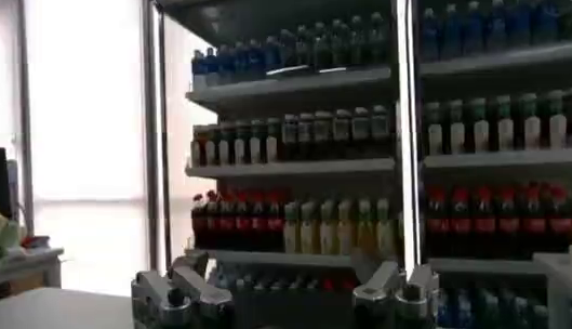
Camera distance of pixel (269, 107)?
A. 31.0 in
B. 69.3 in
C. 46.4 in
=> B. 69.3 in
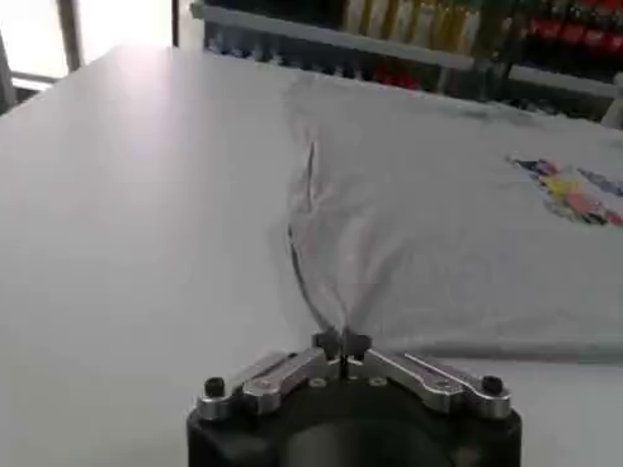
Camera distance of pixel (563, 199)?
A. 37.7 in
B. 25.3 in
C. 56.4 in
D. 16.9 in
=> D. 16.9 in
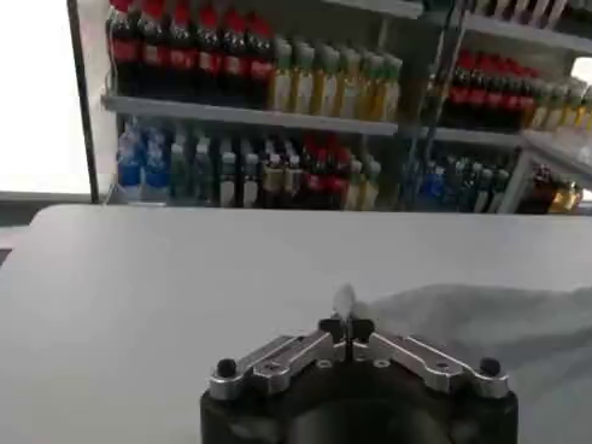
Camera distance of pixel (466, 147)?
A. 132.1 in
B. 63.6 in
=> B. 63.6 in
